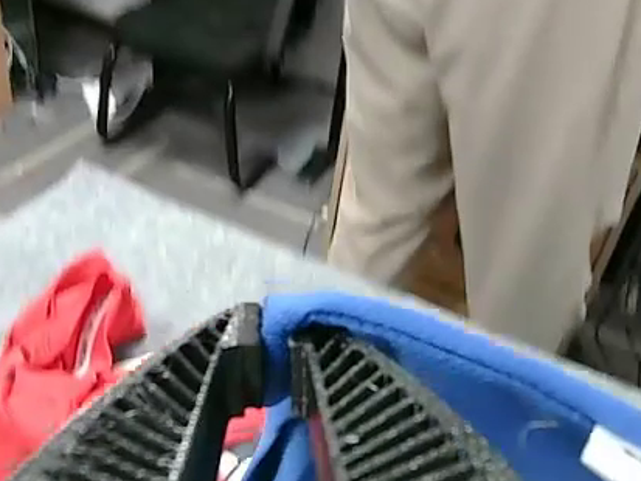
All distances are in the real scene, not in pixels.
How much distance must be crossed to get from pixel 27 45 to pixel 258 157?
0.83m

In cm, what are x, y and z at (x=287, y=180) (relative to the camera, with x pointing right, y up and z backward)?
(-9.2, 16.9, -198.6)

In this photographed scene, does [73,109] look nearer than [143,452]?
No

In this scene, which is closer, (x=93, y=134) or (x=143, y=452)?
(x=143, y=452)

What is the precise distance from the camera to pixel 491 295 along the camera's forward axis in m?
0.93

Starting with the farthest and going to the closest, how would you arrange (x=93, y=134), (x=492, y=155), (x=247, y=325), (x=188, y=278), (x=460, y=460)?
(x=93, y=134)
(x=492, y=155)
(x=188, y=278)
(x=247, y=325)
(x=460, y=460)

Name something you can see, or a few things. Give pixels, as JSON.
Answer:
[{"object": "red shirt", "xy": [51, 357]}]

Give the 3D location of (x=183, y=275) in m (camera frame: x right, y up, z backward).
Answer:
(-0.129, -0.033, -0.662)

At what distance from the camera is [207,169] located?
2005 millimetres

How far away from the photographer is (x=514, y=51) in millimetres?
732

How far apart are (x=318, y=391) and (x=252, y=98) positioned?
230.5 centimetres

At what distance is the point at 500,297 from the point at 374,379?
2.780 ft

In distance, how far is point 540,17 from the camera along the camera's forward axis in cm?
70.5

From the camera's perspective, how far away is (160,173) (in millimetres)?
1976

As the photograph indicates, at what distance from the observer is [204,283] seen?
0.66 m

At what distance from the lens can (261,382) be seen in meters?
0.12

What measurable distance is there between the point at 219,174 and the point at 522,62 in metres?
1.35

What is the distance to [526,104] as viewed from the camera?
76.2 cm
